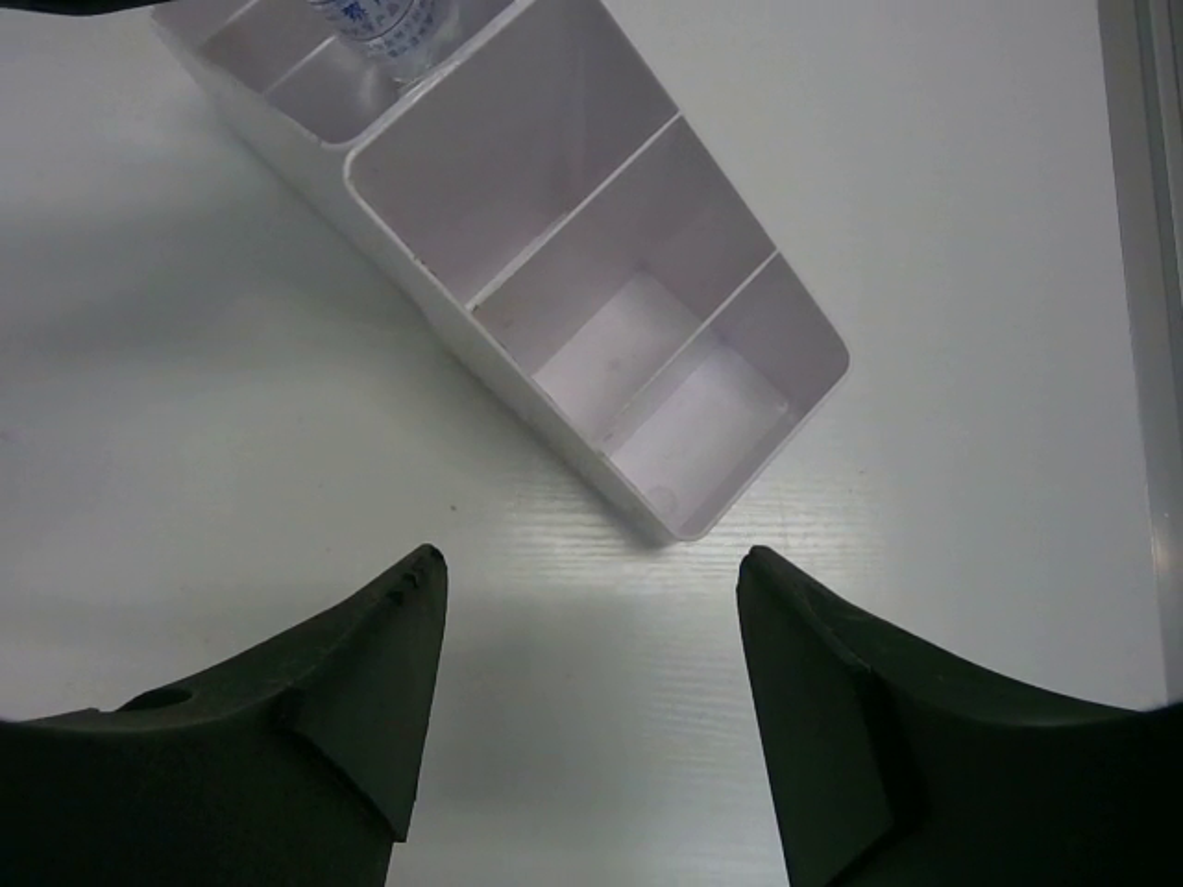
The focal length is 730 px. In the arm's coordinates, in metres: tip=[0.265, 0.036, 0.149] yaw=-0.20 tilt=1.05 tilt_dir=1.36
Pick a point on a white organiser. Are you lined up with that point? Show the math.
White organiser: pixel (536, 193)
Spot straight below the gripper: (587, 584)
Error right in the picture ~ -0.020 m
Error up in the picture ~ 0.157 m
Picture right, in the arm's axes = (cos(yaw), sin(yaw)) = (cos(-0.20), sin(-0.20)) = (0.980, -0.199)
Picture up, in the arm's axes = (-sin(yaw), cos(yaw)) = (0.199, 0.980)
Move = error right * picture right + error up * picture up = -0.020 * (0.980, -0.199) + 0.157 * (0.199, 0.980) = (0.012, 0.158) m
Goal = tip + move = (0.265, 0.036) + (0.012, 0.158) = (0.277, 0.194) m
Length of the move = sqrt(0.012**2 + 0.158**2) = 0.158 m
Lined up (within 0.02 m)? 0.158 >= 0.02, so no
